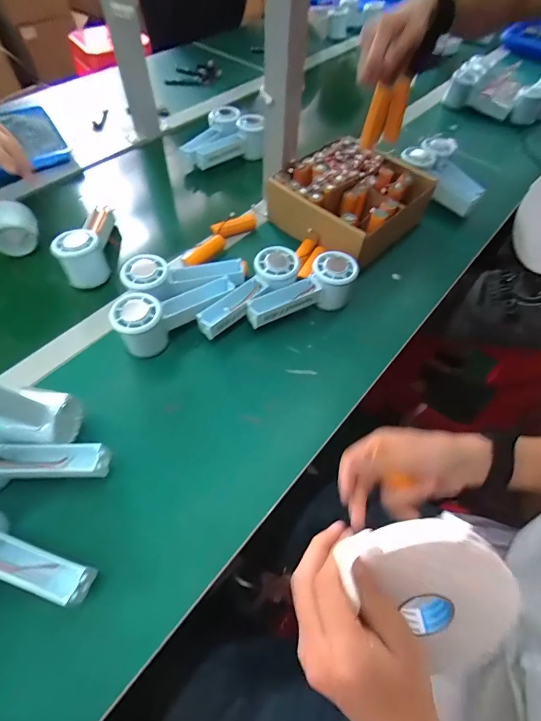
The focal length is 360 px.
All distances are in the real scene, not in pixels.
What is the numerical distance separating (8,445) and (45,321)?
0.81 m

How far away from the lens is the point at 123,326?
0.40 metres

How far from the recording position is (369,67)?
492 millimetres

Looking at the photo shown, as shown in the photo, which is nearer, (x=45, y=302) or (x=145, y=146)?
(x=145, y=146)

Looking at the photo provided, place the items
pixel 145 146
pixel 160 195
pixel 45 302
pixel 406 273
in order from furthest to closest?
1. pixel 45 302
2. pixel 160 195
3. pixel 145 146
4. pixel 406 273

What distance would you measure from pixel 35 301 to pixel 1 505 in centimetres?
79.8

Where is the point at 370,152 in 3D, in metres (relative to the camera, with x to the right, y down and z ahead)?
(0.161, -0.334, 0.570)

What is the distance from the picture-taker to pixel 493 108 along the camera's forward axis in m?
0.86

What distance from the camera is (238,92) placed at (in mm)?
775

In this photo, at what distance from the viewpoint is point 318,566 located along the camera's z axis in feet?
0.79

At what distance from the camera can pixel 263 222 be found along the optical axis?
0.59 meters

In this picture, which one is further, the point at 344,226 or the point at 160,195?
the point at 160,195

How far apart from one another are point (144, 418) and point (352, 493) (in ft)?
0.81

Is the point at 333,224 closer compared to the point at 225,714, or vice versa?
the point at 225,714

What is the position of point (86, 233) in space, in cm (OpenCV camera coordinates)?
(-24.7, -17.0, 47.7)

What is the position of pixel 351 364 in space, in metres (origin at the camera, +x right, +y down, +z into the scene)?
(0.103, 0.005, 0.454)

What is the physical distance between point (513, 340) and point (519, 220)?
0.22 m

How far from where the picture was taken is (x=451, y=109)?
2.778ft

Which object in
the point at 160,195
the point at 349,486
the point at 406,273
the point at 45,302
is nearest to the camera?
the point at 349,486

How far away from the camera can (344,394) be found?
1.428ft

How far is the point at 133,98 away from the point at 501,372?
97.3 cm

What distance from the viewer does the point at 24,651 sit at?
0.29m

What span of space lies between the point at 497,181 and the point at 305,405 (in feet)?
2.21
